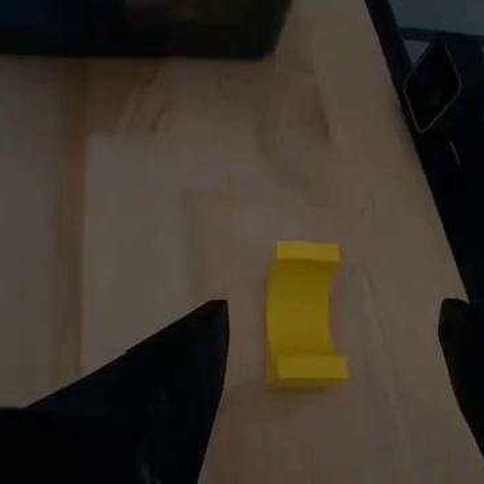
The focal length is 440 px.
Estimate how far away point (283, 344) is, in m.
0.19
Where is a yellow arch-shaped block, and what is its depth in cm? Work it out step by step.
Position in the image: (305, 313)
Edges: (303, 240), (307, 387)
Size in pixels = sqrt((307 - 303)^2 + (387 - 240)^2) = 147 px
True size: about 6.4 cm
Depth = focal length * true size / size in pixels = 440 * 6.4 / 147 = 19.2 cm
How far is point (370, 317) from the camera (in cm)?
22.5
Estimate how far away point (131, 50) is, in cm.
25.3
